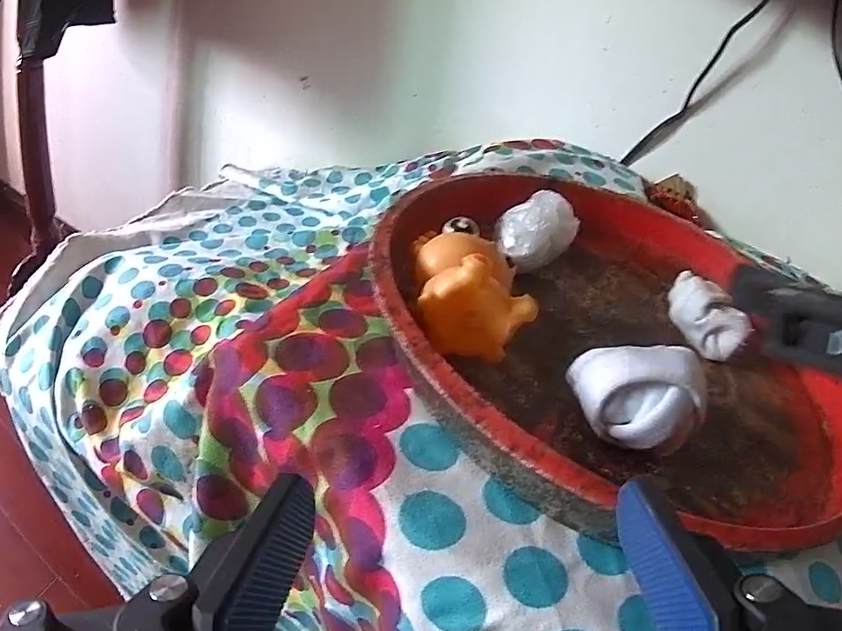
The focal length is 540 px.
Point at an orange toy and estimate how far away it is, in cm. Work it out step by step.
Position in the image: (471, 313)
Edge pixels: (441, 271), (504, 348)
Apparent size = √((504 - 441)² + (348 - 271)²) = 99 px
True size ≈ 4.6 cm
Distance from the camera = focal length · true size / apparent size = 540 · 4.6 / 99 = 25.1 cm
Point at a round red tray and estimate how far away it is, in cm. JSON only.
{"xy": [779, 470], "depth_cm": 25.3}
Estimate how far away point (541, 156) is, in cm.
48.6
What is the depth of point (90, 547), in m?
0.45
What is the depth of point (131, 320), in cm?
36.9
